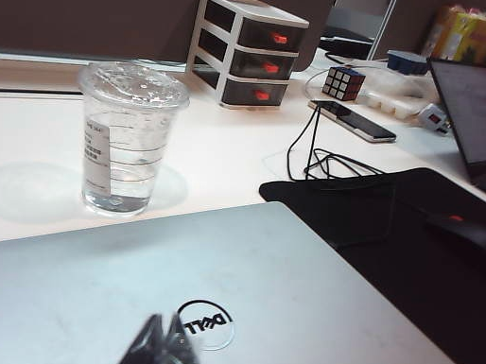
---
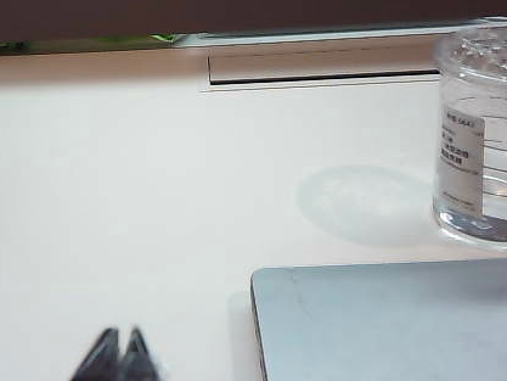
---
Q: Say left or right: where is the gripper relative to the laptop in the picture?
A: left
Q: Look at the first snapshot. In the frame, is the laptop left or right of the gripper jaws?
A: left
